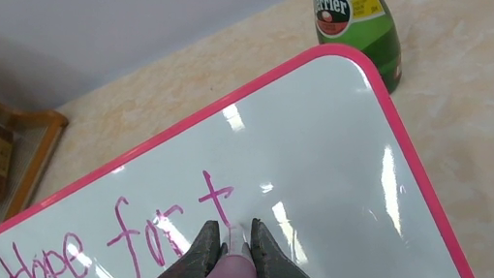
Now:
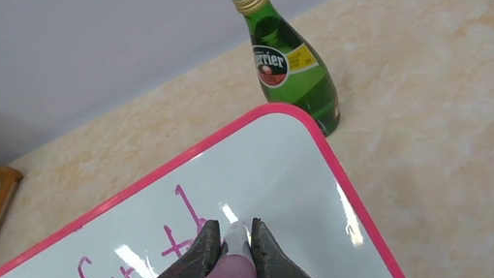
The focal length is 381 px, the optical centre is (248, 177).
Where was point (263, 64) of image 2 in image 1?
[324, 9]
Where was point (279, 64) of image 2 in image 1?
[341, 10]
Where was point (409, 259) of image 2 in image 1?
[464, 236]
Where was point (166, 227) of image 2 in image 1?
[205, 172]
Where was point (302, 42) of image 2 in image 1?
out of view
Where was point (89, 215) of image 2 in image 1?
[128, 154]
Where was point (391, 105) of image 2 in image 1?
[462, 67]
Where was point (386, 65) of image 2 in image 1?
[460, 22]
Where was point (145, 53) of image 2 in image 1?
[195, 1]
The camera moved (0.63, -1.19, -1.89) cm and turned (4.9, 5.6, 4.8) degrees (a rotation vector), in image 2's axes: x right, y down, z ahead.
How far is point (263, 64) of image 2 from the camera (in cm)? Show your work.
Match in image 1: (324, 9)
Lens distortion: small
With the camera's turn undone = (324, 9) rotated by (-4.9, -5.6, -4.8) degrees = (272, 44)
Disparity in y = 44 − 64 = -20 px
Pixels from centre = 44 − 177 = -133 px
Depth = (focal length × move down − pixels from centre × move ahead) / disparity = (381 × (-1.19) − (-133) × (-1.89)) / (-20) = (-453.39 − 251.37) / (-20) = -704.76 / (-20) = 35.2 cm
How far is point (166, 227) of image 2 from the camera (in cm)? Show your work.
Match in image 1: (205, 172)
Lens distortion: small
With the camera's turn undone = (205, 172) rotated by (-4.9, -5.6, -4.8) degrees = (168, 210)
Disparity in y = 210 − 227 = -17 px
Pixels from centre = 210 − 177 = 33 px
Depth = (focal length × move down − pixels from centre × move ahead) / disparity = (381 × (-1.19) − 33 × (-1.89)) / (-17) = (-453.39 − (-62.37)) / (-17) = -391.02 / (-17) = 23.0 cm
